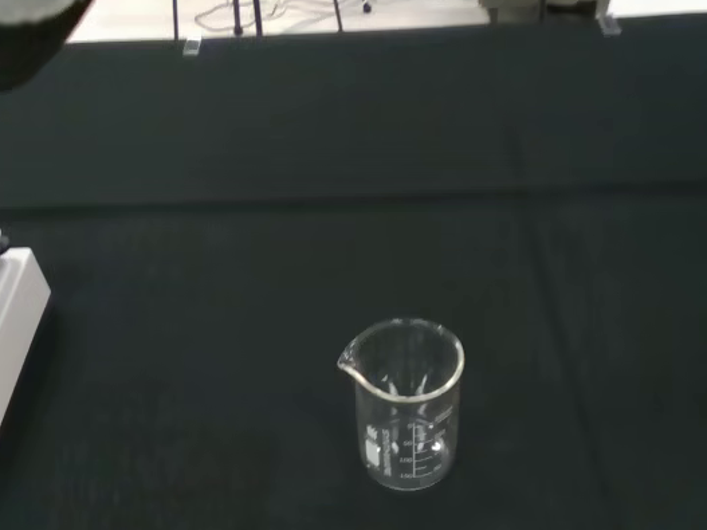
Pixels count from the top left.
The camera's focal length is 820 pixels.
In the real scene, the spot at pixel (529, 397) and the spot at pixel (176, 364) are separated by 25.9 centimetres, point to point.
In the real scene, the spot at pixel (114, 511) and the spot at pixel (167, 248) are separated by 25.1 centimetres, point to point.
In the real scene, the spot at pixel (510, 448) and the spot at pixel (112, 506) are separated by 26.2 centimetres, point to point.
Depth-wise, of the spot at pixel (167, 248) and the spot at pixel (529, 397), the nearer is the spot at pixel (529, 397).
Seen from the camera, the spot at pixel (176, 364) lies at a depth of 60.9 centimetres.
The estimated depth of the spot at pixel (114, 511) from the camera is 52.0 centimetres.
